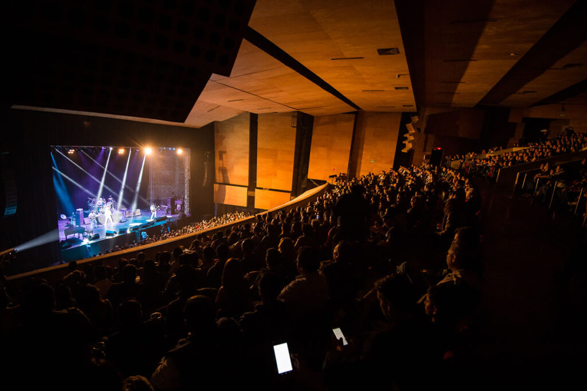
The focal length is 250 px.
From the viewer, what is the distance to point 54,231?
9.85m

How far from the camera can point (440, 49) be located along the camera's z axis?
19.1 feet

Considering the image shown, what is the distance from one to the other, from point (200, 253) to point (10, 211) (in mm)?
7623

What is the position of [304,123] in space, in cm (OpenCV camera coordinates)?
(73, -469, 1634)

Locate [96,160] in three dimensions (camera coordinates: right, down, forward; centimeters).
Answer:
(-1455, -260, 1848)

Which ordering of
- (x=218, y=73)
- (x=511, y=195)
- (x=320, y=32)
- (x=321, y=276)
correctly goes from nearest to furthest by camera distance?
(x=321, y=276), (x=218, y=73), (x=320, y=32), (x=511, y=195)

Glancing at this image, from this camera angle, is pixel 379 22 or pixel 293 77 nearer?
pixel 379 22

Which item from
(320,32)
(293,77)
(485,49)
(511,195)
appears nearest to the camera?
(320,32)

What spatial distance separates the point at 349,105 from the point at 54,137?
1320 cm

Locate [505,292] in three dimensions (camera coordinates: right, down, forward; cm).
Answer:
(254, 116, 300)

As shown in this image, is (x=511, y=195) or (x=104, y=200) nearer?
(x=511, y=195)

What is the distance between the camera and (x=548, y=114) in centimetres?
1423

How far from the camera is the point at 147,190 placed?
22500 millimetres

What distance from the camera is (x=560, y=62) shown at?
21.3 ft

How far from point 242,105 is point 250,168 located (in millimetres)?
6075

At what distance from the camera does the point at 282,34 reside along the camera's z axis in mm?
4820

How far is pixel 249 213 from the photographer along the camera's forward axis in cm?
1712

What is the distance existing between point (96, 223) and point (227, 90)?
15.3m

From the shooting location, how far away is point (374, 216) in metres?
5.73

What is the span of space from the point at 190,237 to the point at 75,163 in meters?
15.1

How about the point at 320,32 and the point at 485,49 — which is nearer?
the point at 320,32

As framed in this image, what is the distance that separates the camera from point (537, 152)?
11.2m

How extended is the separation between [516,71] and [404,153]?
7781mm
